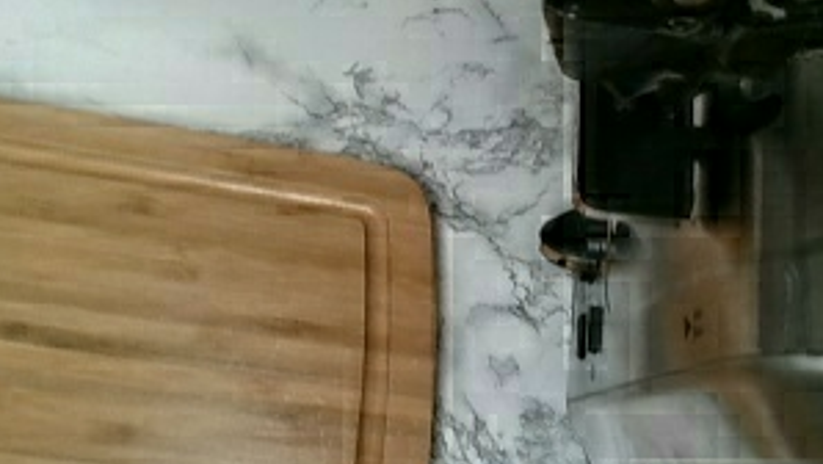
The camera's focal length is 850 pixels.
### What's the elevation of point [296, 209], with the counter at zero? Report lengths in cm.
Roughly 1.8 cm.

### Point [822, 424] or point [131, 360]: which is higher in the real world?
Point [822, 424].

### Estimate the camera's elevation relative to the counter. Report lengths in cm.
Roughly 33.0 cm.

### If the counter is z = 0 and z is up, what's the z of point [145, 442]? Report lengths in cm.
Roughly 1.9 cm.

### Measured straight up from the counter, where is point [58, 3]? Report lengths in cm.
Roughly 0.0 cm.

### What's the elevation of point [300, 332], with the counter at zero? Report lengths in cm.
Roughly 1.8 cm.

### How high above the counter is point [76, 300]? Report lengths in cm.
Roughly 1.9 cm.

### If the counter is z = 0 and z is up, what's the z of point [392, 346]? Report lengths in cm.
Roughly 1.7 cm.

